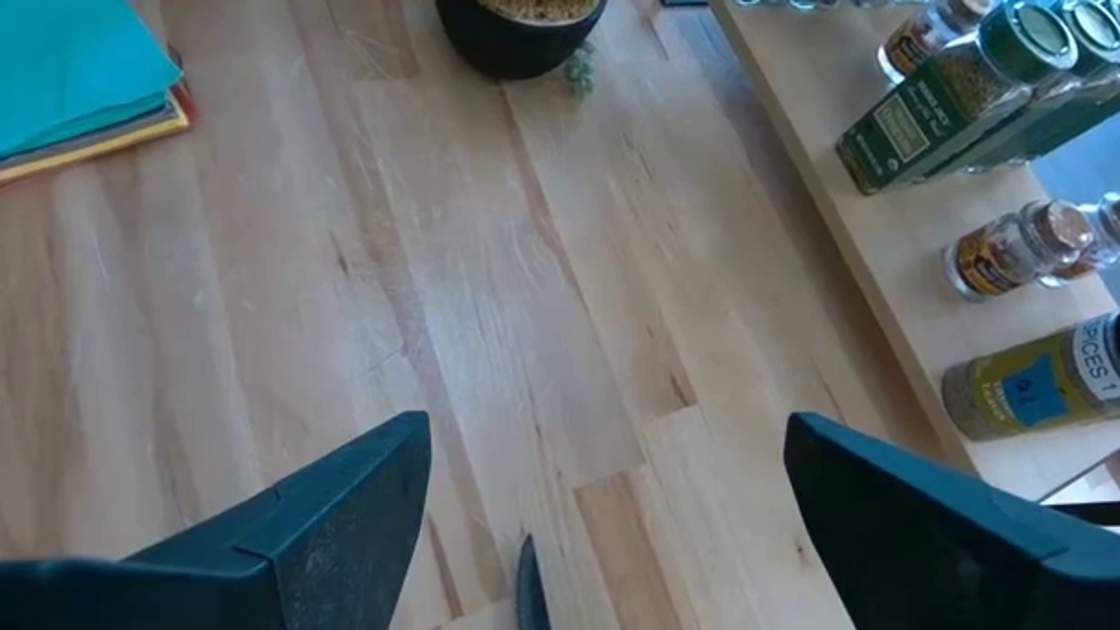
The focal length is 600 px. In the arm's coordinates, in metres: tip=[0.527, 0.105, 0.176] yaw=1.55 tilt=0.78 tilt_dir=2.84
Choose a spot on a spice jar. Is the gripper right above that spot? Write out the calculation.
Spice jar: pixel (1032, 240)
Spot straight below the gripper: (468, 516)
Offset right in the picture ≈ 0.284 m
Offset up in the picture ≈ 0.143 m
Picture right, in the arm's axes = (cos(yaw), sin(yaw)) = (cos(1.55), sin(1.55)) = (0.021, 1.000)
Picture up, in the arm's axes = (-sin(yaw), cos(yaw)) = (-1.000, 0.021)
Move = offset right · picture right + offset up · picture up = 0.284 · (0.021, 1.000) + 0.143 · (-1.000, 0.021) = (-0.137, 0.287) m
Target = tip + move = (0.527, 0.105) + (-0.137, 0.287) = (0.390, 0.392) m
Distance to move = √((-0.137)² + 0.287²) = 0.318 m
Lined up (within 0.02 m)? 0.318 ≥ 0.02, so no
